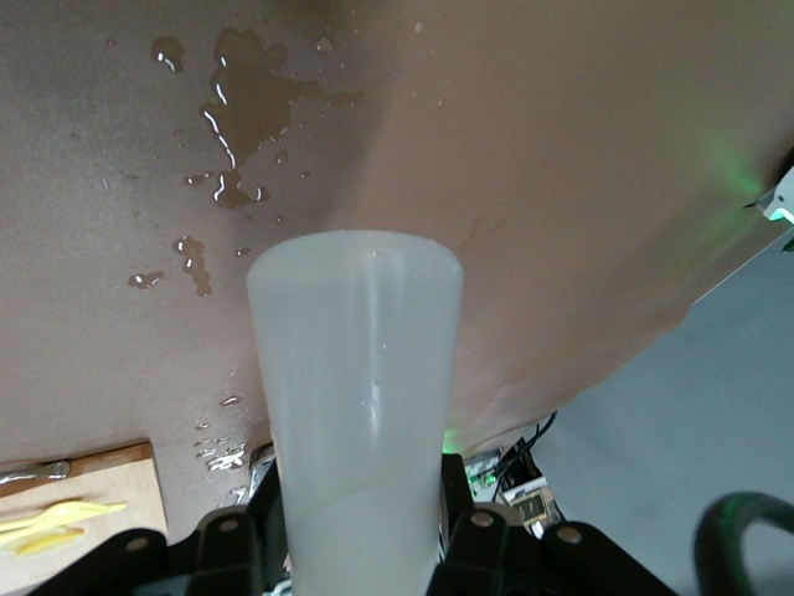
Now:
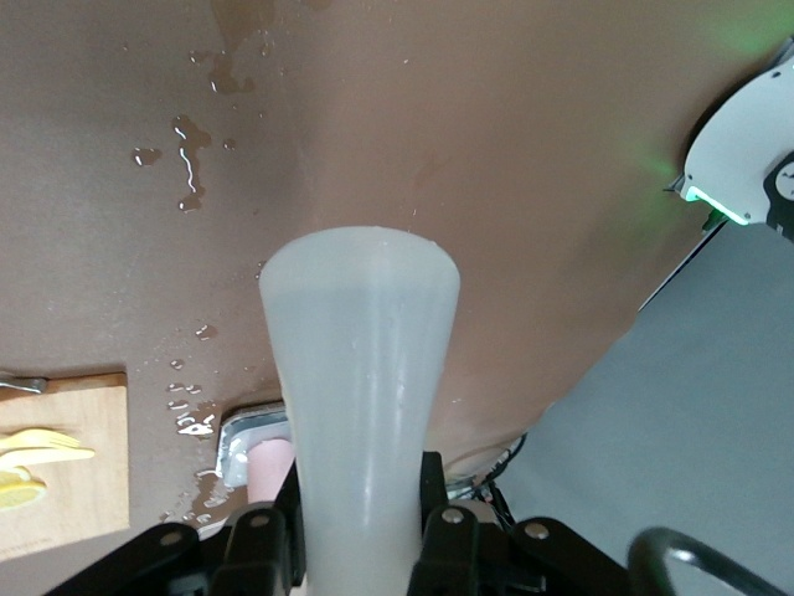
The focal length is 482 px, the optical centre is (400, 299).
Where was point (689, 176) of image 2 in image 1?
[779, 198]
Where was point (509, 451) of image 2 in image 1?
[538, 426]
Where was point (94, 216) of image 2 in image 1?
[95, 335]
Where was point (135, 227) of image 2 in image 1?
[143, 336]
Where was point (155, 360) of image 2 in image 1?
[180, 427]
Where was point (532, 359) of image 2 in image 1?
[571, 360]
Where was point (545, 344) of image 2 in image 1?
[586, 347]
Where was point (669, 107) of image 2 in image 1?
[771, 127]
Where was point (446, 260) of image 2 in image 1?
moved
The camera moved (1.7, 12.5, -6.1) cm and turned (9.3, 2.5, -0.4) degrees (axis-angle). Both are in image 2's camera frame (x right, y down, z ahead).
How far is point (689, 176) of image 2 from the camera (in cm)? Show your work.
Same point in image 1: (779, 198)
Lens distortion: small
Corrected for the turn = (779, 198) rotated by (-9.3, -2.5, 0.4) degrees = (740, 282)
Shift in y = 282 - 176 = 106 px
Pixels from centre = 282 - 299 = -17 px
Depth = (focal length · move down - pixels from centre · move ahead) / shift = (482 · 12.5 - (-17) · (-6.1)) / 106 = (6025 - 103.7) / 106 = 5921.3 / 106 = 55.9 cm
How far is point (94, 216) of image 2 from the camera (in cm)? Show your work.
Same point in image 1: (95, 335)
Lens distortion: small
Corrected for the turn = (95, 335) rotated by (-9.3, -2.5, 0.4) degrees = (56, 415)
Shift in y = 415 - 216 = 199 px
Pixels from centre = 415 - 299 = 116 px
Depth = (focal length · move down - pixels from centre · move ahead) / shift = (482 · 12.5 - 116 · (-6.1)) / 199 = (6025 - (-707.6)) / 199 = 6732.6 / 199 = 33.8 cm
